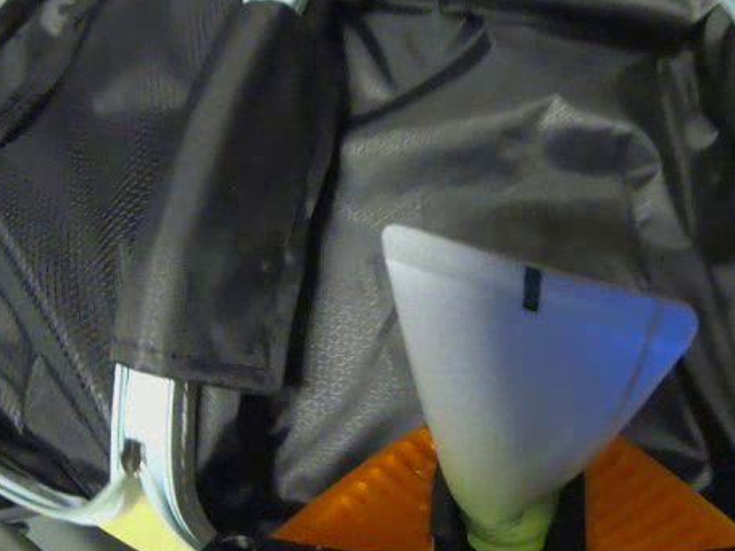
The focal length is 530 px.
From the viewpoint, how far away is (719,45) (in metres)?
0.19

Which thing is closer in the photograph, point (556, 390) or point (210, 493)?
point (556, 390)

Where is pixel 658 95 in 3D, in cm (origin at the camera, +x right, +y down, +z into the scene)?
(14.6, -10.5, 21.8)

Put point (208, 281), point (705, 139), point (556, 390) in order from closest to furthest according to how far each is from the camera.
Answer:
point (556, 390)
point (208, 281)
point (705, 139)

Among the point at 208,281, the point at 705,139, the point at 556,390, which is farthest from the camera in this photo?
the point at 705,139

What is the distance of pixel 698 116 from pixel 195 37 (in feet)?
0.83

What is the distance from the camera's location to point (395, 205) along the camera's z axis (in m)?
0.22

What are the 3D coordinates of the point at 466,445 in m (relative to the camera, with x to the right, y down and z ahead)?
(0.017, 0.037, 0.093)

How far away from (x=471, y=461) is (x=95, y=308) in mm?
155

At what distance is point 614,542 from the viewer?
0.08m

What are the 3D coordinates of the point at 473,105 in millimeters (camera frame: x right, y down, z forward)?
(47, -91, 226)

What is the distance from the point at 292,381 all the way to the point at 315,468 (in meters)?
0.04

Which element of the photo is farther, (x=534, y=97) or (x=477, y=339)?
(x=534, y=97)

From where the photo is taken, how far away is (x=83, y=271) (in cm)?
18.9

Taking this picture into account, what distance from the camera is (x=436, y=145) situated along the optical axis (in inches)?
8.86

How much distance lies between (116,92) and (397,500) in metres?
0.23

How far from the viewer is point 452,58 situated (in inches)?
9.29

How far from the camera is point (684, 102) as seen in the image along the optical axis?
214mm

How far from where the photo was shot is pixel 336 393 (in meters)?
0.21

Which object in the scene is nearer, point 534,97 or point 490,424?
point 490,424

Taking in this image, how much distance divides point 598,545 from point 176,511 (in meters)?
0.12

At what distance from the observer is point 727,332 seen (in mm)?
174

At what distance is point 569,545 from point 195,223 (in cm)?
14.5
